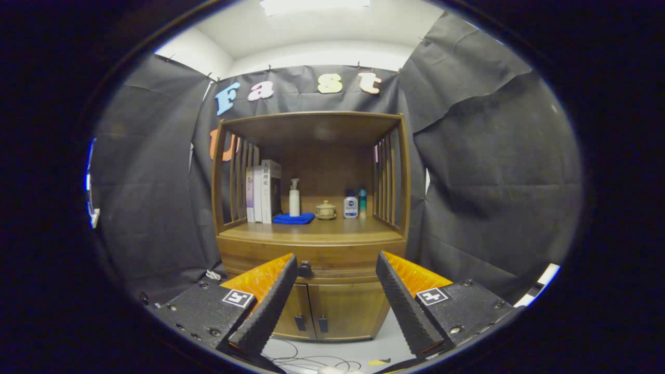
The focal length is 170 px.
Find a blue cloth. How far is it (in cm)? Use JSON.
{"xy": [282, 218], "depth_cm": 62.7}
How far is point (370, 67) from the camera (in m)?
1.087
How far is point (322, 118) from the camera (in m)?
0.453
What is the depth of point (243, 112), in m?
1.013
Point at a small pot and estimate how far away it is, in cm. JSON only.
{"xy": [326, 208], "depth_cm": 70.3}
